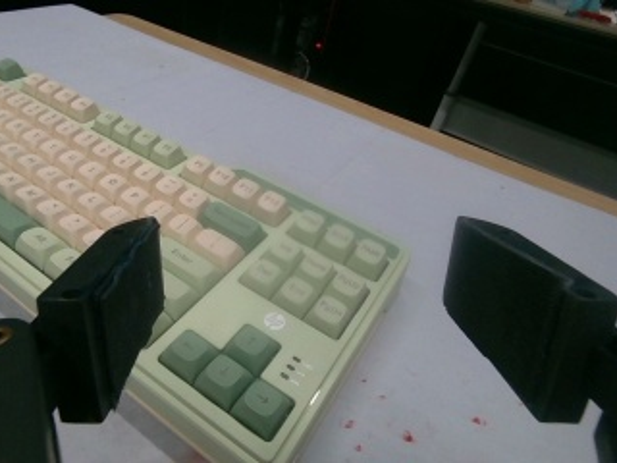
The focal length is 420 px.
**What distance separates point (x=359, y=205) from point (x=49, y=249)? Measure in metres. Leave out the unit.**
0.222

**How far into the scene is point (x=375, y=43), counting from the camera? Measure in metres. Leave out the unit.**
1.747

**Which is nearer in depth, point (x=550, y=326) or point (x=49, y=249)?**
point (x=550, y=326)

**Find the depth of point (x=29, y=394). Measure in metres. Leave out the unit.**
0.049

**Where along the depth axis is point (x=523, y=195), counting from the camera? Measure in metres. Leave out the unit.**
0.411

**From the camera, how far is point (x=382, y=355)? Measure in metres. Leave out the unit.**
0.230

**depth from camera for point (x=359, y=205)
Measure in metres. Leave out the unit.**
0.339

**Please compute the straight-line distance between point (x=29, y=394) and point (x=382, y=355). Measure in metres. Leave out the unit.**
0.200

